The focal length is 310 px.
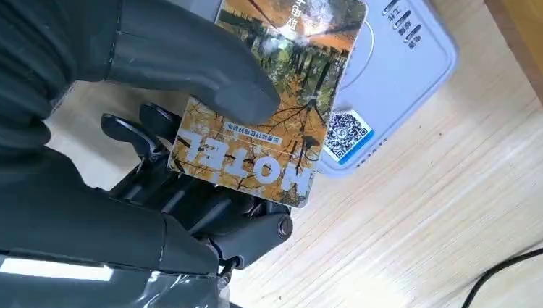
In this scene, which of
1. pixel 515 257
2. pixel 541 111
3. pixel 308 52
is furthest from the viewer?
pixel 515 257

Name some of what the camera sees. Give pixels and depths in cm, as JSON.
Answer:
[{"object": "QR sticker", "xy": [344, 132], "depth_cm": 15.9}, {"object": "sensor", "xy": [401, 57], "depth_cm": 14.5}]

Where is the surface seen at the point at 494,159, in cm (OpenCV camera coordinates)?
(16.0, 0.4, 22.5)

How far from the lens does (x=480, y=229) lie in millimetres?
254

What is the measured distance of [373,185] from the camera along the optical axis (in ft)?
0.718

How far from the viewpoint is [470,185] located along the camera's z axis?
0.232 meters

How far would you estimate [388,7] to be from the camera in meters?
0.133

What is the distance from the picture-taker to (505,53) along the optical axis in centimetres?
19.0

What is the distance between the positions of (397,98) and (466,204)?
13.9 cm

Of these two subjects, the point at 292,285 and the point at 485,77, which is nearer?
the point at 485,77

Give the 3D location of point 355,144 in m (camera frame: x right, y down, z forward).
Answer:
(0.043, -0.005, 0.164)

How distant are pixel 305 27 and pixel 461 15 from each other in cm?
10.8

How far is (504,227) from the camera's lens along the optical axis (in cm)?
25.7

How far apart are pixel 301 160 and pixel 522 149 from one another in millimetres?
195

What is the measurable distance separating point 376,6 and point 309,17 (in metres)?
0.032

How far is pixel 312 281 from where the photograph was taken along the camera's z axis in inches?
9.94

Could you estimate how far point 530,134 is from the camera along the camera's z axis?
8.66 inches
